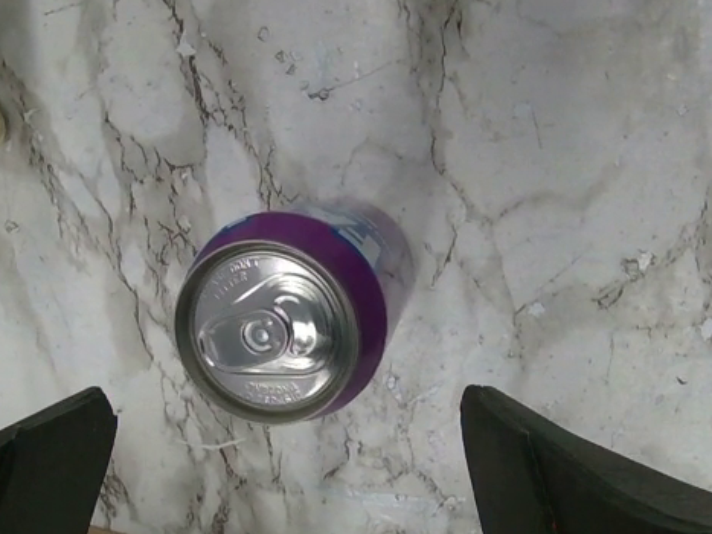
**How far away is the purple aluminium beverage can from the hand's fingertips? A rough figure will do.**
0.03 m

